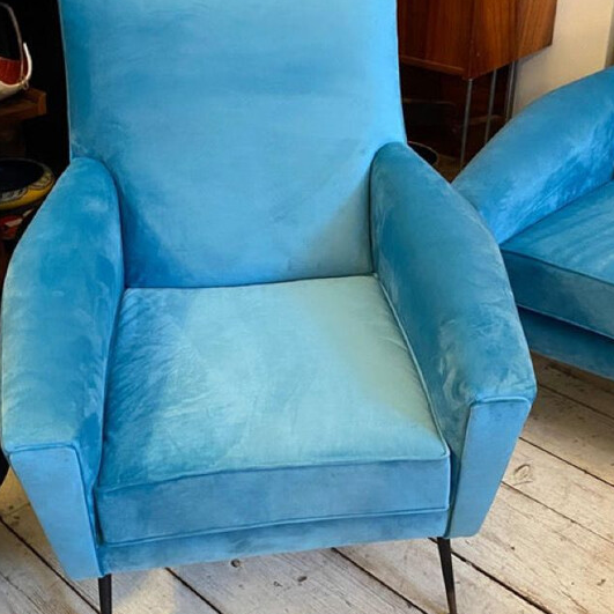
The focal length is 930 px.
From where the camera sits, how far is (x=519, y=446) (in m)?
1.82

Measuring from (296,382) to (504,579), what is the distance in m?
0.53

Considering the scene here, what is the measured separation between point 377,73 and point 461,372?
25.2 inches

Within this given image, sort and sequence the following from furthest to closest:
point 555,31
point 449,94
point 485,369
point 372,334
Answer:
point 449,94 > point 555,31 > point 372,334 > point 485,369

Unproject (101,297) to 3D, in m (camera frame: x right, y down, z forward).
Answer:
(-0.30, -0.01, 1.35)

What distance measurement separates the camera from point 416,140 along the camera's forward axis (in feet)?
9.65

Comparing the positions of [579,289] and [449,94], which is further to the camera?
[449,94]

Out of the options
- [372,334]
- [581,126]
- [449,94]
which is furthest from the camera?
[449,94]

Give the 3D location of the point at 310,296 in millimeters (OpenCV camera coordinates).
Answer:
(6, -17, 1534)

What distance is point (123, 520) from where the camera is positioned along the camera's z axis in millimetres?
1196

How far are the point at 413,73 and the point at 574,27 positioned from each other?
0.62m

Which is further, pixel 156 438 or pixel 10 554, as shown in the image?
pixel 10 554

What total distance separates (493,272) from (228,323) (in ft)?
1.39

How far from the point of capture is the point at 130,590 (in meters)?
1.53

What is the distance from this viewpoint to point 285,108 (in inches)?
62.0

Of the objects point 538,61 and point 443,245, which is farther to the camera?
point 538,61

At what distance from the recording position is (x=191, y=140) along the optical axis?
1557 mm

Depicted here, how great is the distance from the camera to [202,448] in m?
1.20

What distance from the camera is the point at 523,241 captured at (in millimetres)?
1702

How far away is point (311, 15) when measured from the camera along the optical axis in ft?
5.07

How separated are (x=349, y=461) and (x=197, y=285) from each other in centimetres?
53

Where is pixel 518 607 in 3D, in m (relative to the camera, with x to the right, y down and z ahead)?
(0.34, 0.48, 1.48)

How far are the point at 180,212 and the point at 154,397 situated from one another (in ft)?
1.29
